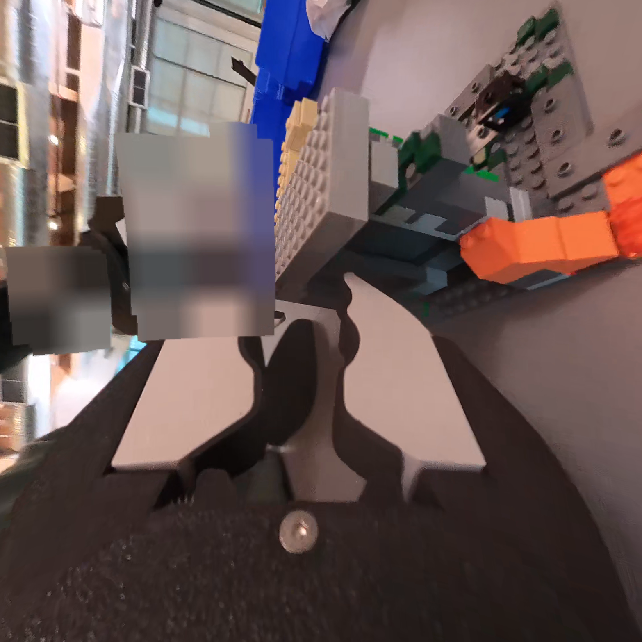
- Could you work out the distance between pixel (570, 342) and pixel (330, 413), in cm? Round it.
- 21 centimeters
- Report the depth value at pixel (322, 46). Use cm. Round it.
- 52 centimeters
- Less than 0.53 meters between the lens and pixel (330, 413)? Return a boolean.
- True
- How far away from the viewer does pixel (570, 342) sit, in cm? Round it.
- 13 centimeters
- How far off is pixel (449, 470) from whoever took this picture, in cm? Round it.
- 7 centimeters
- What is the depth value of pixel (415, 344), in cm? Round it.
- 9 centimeters
